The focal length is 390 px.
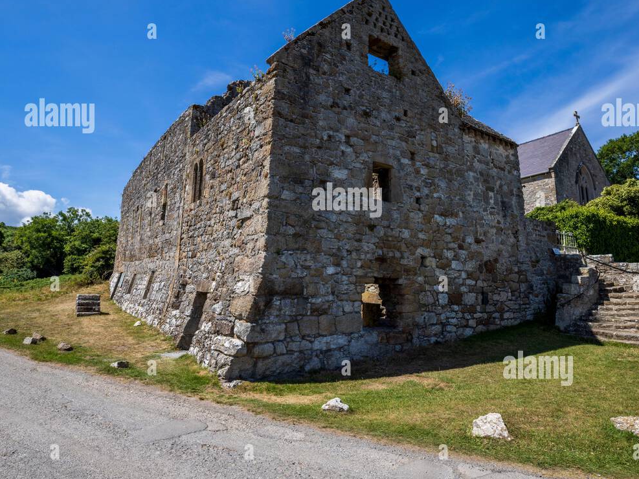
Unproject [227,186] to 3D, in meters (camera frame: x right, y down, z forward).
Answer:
(-2.42, -1.42, 10.69)

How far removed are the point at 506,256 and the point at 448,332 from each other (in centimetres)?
376

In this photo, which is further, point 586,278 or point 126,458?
point 586,278

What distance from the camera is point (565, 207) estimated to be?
2116 centimetres

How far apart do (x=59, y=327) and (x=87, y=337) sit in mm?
2419

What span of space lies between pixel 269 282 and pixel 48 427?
410 cm

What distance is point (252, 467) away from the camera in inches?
170

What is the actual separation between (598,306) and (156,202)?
59.1 feet

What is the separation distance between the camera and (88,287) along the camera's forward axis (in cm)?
2753

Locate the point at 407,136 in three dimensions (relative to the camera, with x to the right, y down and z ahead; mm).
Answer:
(2508, -2912, 10932)

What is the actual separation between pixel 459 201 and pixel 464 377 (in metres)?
5.56

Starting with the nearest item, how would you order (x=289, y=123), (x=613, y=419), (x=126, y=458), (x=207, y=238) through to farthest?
1. (x=126, y=458)
2. (x=613, y=419)
3. (x=289, y=123)
4. (x=207, y=238)

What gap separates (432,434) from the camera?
17.5ft

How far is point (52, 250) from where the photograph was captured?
3975 centimetres

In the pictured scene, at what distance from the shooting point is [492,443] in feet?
16.3

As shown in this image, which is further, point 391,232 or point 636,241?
point 636,241

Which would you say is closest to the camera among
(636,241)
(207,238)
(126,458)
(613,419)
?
(126,458)

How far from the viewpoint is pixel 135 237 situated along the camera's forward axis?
22018 millimetres

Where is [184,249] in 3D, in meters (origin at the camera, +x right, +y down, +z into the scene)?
(-4.41, 0.31, 13.39)

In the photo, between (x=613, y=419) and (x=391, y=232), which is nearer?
(x=613, y=419)

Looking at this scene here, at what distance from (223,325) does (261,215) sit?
2.55 metres

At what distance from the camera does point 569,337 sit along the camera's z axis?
11.4 m

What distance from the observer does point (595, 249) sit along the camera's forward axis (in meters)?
16.6
